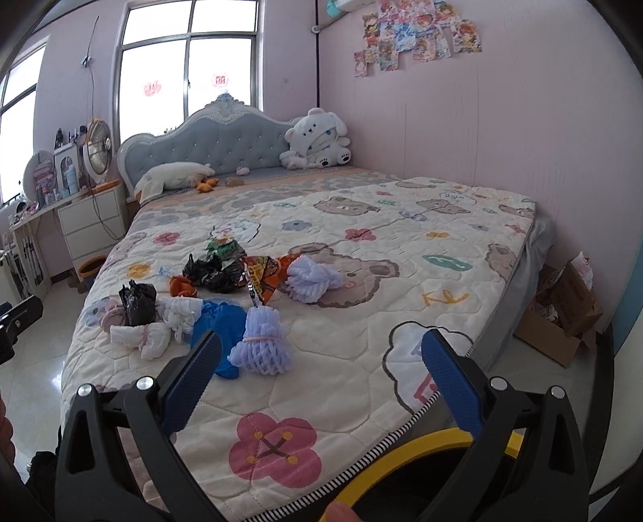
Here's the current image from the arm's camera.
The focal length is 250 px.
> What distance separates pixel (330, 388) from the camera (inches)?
Roughly 9.1in.
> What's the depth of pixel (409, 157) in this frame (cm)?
Roughly 169.8cm.
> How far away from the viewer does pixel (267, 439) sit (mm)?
Roughly 175mm.
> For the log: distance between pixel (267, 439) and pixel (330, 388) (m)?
Roughly 0.086m.
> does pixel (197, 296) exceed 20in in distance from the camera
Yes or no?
No.
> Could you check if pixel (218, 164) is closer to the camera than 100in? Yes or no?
Yes.
